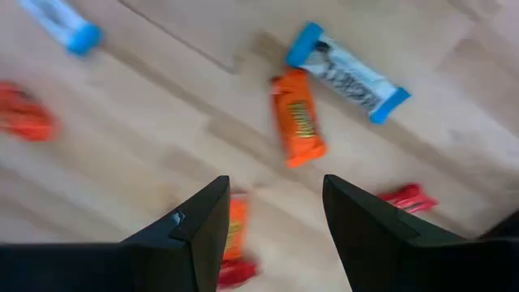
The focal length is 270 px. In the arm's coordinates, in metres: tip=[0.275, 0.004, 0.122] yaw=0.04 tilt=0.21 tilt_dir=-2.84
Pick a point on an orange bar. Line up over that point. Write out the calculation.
Orange bar: at (299, 118)
Spot straight below the gripper: (299, 113)
Gap right in the picture ≈ 0.001 m
Gap up in the picture ≈ -0.003 m
Picture right, in the arm's axes = (cos(yaw), sin(yaw)) = (cos(0.04), sin(0.04)) = (0.999, 0.040)
Picture up, in the arm's axes = (-sin(yaw), cos(yaw)) = (-0.040, 0.999)
Move = gap right × picture right + gap up × picture up = 0.001 × (0.999, 0.040) + (-0.003) × (-0.040, 0.999) = (0.001, -0.003) m
Goal = tip + move = (0.275, 0.004) + (0.001, -0.003) = (0.276, 0.001) m
Distance to move = √(0.001² + (-0.003)²) = 0.003 m
Lined up to begin with (within 0.02 m)? 0.003 < 0.02, so yes
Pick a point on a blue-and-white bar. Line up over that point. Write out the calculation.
Blue-and-white bar: at (349, 73)
Spot straight below the gripper: (299, 113)
Gap right in the picture ≈ 0.035 m
Gap up in the picture ≈ 0.031 m
Picture right, in the arm's axes = (cos(yaw), sin(yaw)) = (cos(0.04), sin(0.04)) = (0.999, 0.040)
Picture up, in the arm's axes = (-sin(yaw), cos(yaw)) = (-0.040, 0.999)
Move = gap right × picture right + gap up × picture up = 0.035 × (0.999, 0.040) + 0.031 × (-0.040, 0.999) = (0.034, 0.032) m
Goal = tip + move = (0.275, 0.004) + (0.034, 0.032) = (0.309, 0.036) m
Distance to move = √(0.034² + 0.032²) = 0.047 m
Lined up to begin with (within 0.02 m)? 0.047 ≥ 0.02, so no
